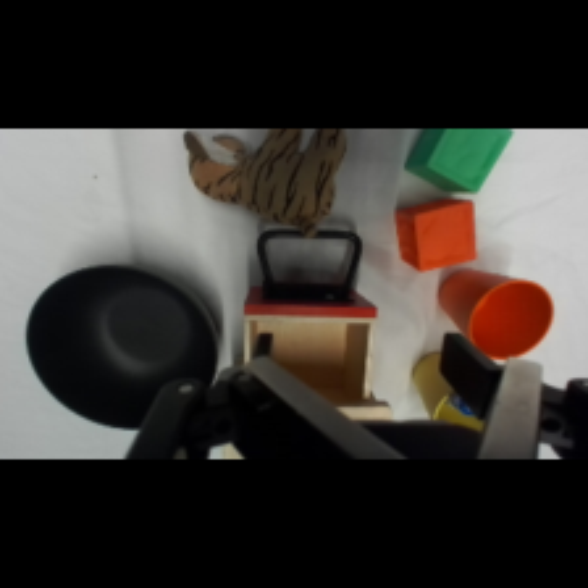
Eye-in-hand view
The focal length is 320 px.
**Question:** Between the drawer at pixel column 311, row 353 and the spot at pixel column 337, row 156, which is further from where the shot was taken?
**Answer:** The drawer at pixel column 311, row 353 lies farther out.

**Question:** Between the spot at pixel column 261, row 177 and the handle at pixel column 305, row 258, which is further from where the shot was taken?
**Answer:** The handle at pixel column 305, row 258 lies farther out.

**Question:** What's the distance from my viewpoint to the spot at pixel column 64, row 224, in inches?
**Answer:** Around 13.0 inches.

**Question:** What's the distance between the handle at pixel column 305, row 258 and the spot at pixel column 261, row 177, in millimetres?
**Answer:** About 111 millimetres.

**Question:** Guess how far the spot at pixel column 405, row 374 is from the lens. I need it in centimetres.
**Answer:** Roughly 40.8 centimetres.

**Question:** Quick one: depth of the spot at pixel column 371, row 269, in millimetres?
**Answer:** Depth: 362 millimetres.

